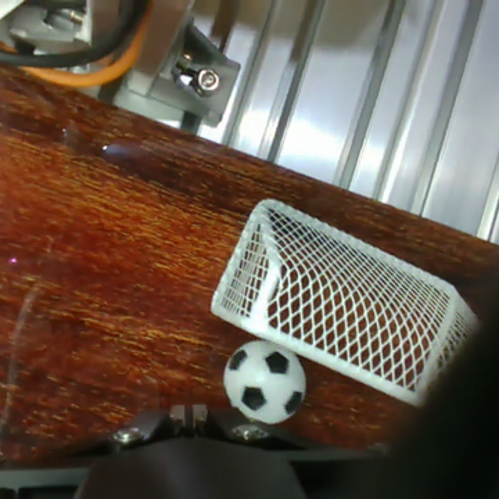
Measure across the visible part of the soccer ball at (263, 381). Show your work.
Actual size ≈ 3.4 cm
Opposite edges: (227, 365), (302, 399)
Size in pixels = sqrt((302 - 227)^2 + (399 - 365)^2) = 82 px
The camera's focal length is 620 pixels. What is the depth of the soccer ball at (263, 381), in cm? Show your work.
Distance = focal length * actual size / size in pixels = 620 * 3.4 / 82 = 25.7 cm
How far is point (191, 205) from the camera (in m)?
0.288
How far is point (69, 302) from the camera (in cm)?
27.5
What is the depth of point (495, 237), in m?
0.319
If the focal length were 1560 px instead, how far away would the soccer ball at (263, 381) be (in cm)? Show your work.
Distance = focal length * actual size / size in pixels = 1560 * 3.4 / 82 = 64.7 cm
